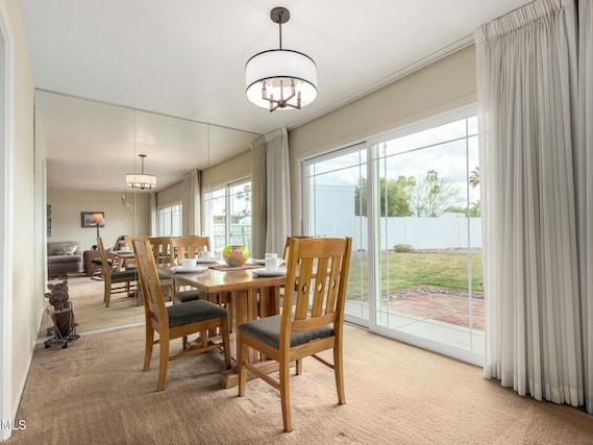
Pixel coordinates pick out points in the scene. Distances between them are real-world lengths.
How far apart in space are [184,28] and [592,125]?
268 cm

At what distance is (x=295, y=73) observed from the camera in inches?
78.3

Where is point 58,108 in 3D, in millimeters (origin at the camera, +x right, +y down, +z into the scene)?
(-2522, -1204, 3344)

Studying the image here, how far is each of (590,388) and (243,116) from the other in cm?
397

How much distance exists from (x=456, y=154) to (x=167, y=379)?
2.88 m

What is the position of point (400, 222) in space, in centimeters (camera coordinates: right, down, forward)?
(102, 0, 322)

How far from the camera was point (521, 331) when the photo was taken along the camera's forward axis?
7.05 feet

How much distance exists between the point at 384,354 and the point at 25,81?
355 centimetres

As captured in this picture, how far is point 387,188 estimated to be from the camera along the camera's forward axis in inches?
132

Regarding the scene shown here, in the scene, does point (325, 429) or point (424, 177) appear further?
point (424, 177)

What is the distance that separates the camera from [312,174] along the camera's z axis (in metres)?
4.32

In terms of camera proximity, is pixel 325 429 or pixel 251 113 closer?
pixel 325 429

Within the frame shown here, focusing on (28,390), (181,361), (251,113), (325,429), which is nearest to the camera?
(325,429)

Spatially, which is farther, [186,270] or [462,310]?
[462,310]

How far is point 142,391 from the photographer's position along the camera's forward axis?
6.87 ft

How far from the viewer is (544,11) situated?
212 centimetres

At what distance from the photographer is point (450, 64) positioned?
2742mm

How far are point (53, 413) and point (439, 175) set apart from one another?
328cm

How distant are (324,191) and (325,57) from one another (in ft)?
5.47

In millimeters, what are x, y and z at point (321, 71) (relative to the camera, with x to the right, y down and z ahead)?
(231, -1419, 3047)

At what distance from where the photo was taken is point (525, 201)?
216 centimetres

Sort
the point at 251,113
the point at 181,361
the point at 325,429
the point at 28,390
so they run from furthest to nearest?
1. the point at 251,113
2. the point at 181,361
3. the point at 28,390
4. the point at 325,429

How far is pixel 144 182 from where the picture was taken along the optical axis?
3804 mm
